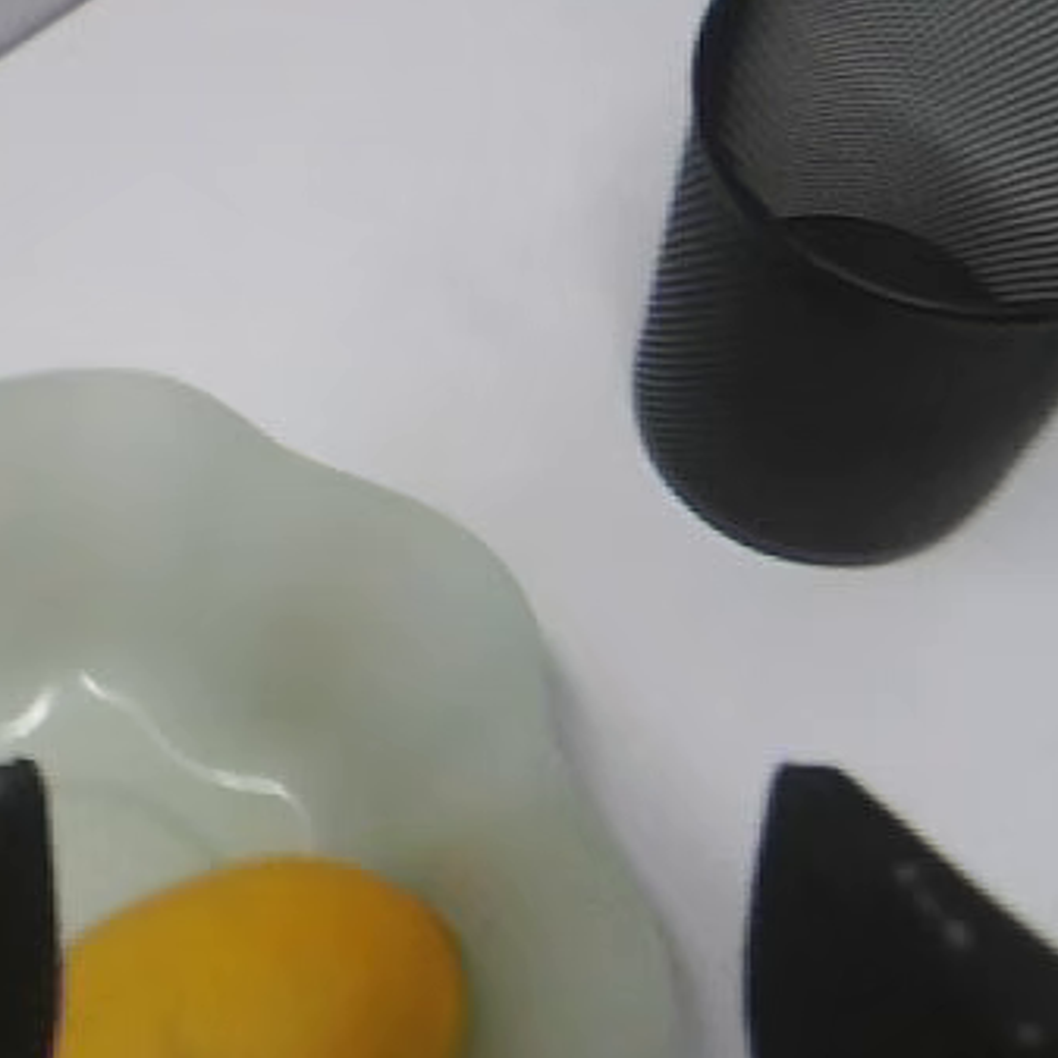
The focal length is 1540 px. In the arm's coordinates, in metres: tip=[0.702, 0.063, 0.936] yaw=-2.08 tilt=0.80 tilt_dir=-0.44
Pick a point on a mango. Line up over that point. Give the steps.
Mango: at (252, 1053)
Where the gripper would land: (442, 1020)
Error right in the picture ≈ -0.027 m
Error up in the picture ≈ -0.005 m
Picture right, in the arm's axes = (cos(yaw), sin(yaw)) = (cos(-2.08), sin(-2.08)) = (-0.487, -0.873)
Picture up, in the arm's axes = (-sin(yaw), cos(yaw)) = (0.873, -0.487)
Move = error right × picture right + error up × picture up = -0.027 × (-0.487, -0.873) + (-0.005) × (0.873, -0.487) = (0.009, 0.026) m
Target = tip + move = (0.702, 0.063) + (0.009, 0.026) = (0.711, 0.089) m
Distance to move = √(0.009² + 0.026²) = 0.028 m
Lined up before the move (within 0.02 m)? 0.028 ≥ 0.02, so no
